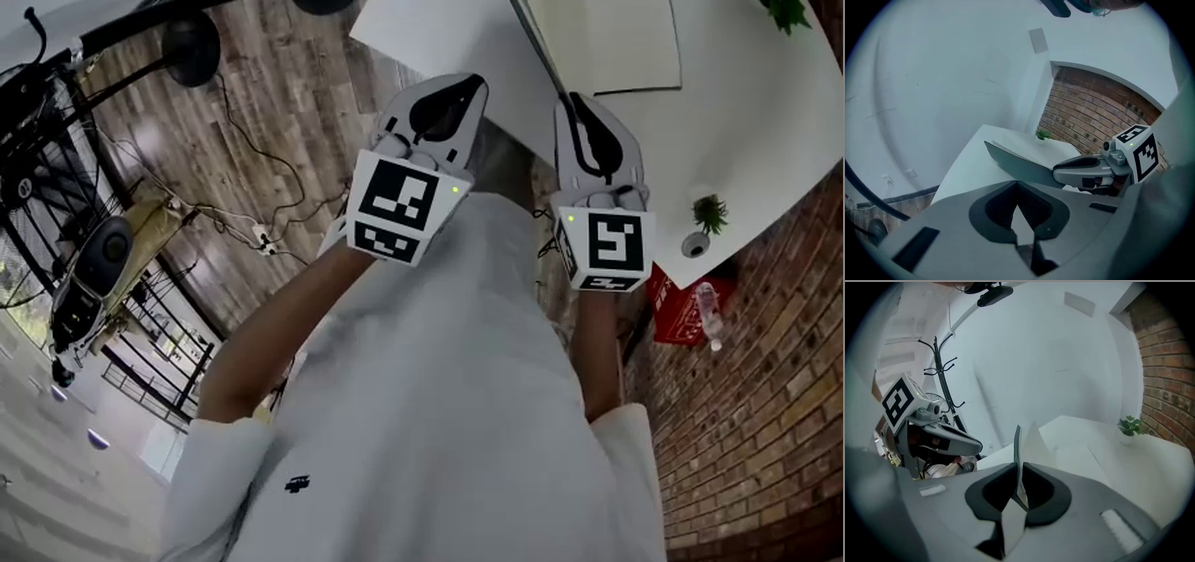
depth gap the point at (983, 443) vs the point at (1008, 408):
42.5 cm
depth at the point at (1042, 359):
52.5 cm
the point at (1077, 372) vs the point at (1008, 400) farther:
the point at (1008, 400)
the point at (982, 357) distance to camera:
65.8 cm
